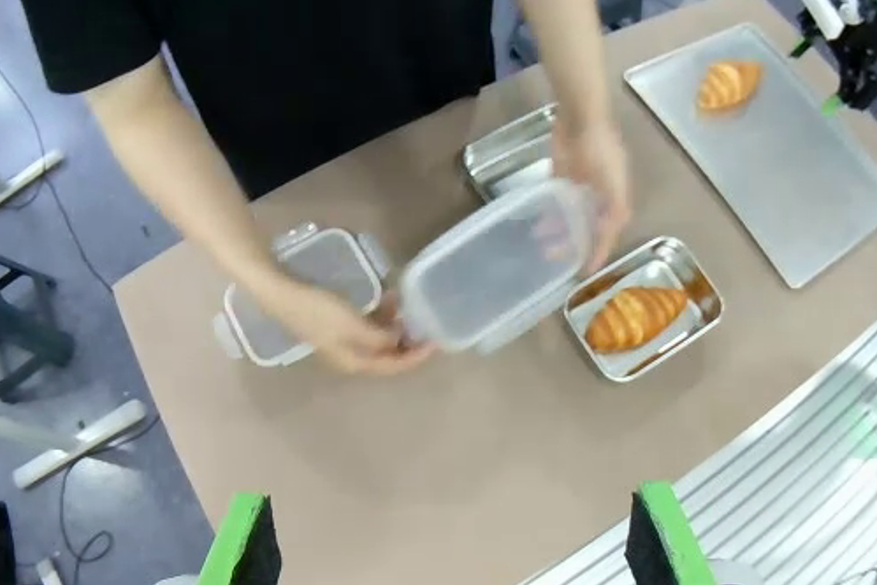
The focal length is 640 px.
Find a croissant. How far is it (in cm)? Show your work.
Location: (638, 313)
Opposite edges: (618, 294), (651, 338)
Apparent span = √((651 - 618)² + (338 - 294)²) = 55 px
Physical span ≈ 6.6 cm
Depth = focal length · physical span / apparent span = 640 · 6.6 / 55 = 76.8 cm
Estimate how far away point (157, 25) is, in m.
0.537
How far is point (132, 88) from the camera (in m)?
0.535
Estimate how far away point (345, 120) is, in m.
0.794
